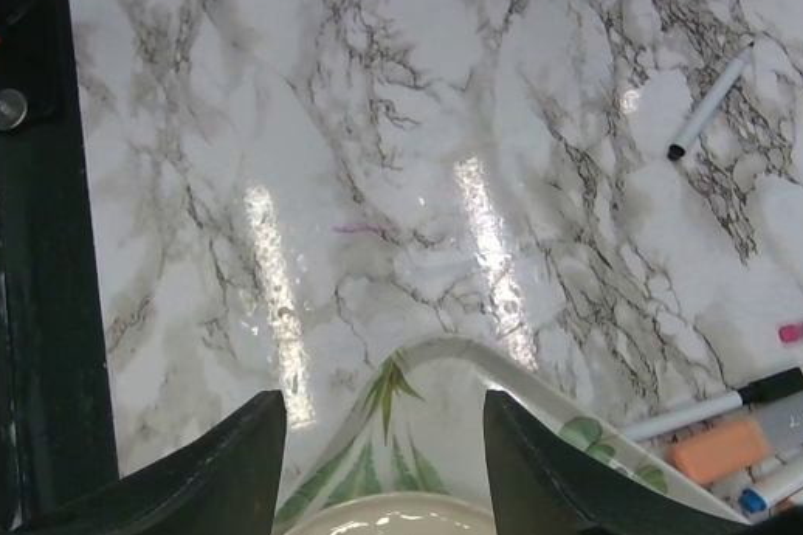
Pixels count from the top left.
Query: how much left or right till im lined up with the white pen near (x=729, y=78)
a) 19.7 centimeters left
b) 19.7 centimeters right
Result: b
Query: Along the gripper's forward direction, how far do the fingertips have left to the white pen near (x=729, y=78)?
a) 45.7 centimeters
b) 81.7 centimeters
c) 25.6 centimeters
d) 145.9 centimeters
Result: c
